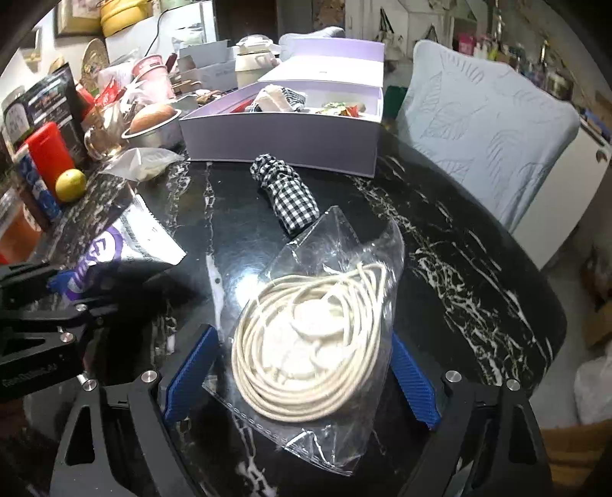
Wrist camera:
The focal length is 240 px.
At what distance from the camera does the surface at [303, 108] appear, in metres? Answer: 0.34 m.
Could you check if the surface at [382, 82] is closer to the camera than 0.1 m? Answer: No.
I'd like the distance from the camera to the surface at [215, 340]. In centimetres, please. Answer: 11 cm.
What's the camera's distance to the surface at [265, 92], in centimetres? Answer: 23 cm.
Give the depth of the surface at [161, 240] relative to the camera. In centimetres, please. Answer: 12 cm.
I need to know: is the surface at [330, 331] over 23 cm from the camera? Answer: No.
